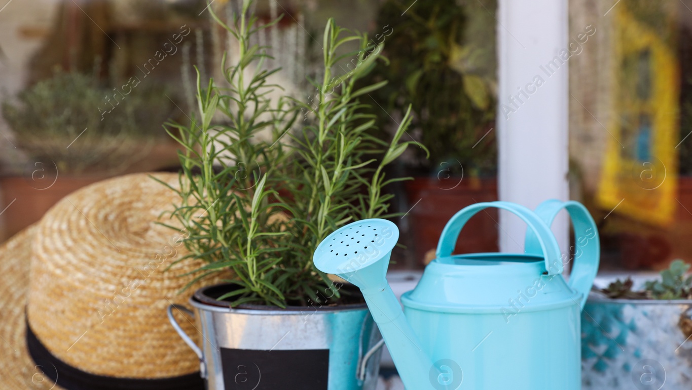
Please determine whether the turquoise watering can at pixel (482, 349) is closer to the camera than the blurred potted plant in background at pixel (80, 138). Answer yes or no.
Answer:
Yes.
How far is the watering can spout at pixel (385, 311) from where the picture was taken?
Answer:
By my estimate, the watering can spout at pixel (385, 311) is 83 centimetres from the camera.
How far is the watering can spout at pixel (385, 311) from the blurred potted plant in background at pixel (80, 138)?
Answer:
Measured point to point, the watering can spout at pixel (385, 311) and the blurred potted plant in background at pixel (80, 138) are 70 centimetres apart.
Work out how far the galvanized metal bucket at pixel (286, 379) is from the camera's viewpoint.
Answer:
In this image, the depth of the galvanized metal bucket at pixel (286, 379) is roughly 89 centimetres.
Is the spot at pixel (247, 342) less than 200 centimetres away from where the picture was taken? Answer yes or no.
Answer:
Yes.
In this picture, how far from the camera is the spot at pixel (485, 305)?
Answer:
The distance between the lens and the spot at pixel (485, 305) is 85 centimetres.
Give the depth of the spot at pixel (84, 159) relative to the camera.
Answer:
By my estimate, the spot at pixel (84, 159) is 138 centimetres from the camera.
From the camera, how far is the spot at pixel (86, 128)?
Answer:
The spot at pixel (86, 128) is at a depth of 139 centimetres.
